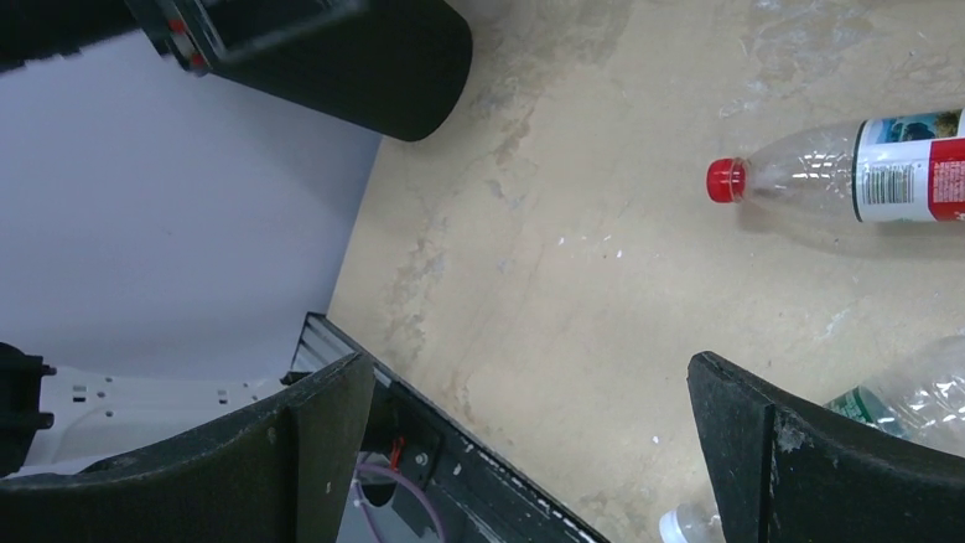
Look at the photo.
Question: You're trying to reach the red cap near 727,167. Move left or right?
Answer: right

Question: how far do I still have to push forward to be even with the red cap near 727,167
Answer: about 233 millimeters

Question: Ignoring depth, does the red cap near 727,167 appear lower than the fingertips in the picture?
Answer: no

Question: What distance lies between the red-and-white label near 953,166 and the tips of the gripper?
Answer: about 273 millimeters

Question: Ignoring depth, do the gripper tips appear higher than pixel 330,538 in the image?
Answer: yes

